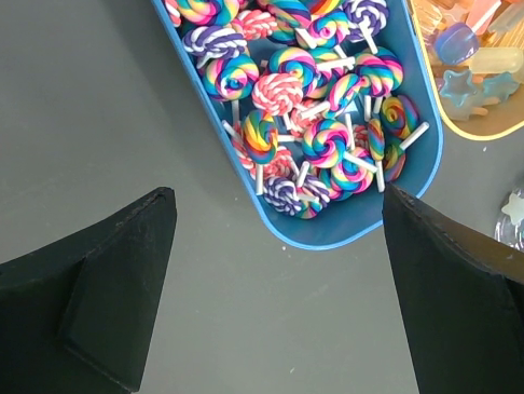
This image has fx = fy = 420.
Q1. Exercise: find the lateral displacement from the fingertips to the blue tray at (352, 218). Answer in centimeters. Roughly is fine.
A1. That's 4 centimeters right.

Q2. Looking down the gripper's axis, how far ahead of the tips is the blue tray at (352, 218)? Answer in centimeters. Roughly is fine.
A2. 3 centimeters.

